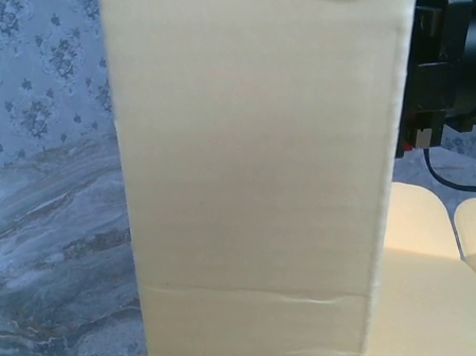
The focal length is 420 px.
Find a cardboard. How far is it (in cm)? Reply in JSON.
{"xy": [258, 87], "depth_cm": 5.5}
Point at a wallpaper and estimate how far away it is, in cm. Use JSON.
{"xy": [6, 85], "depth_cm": 49.4}
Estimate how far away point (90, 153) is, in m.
0.546
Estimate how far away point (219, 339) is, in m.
0.070
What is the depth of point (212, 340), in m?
0.070
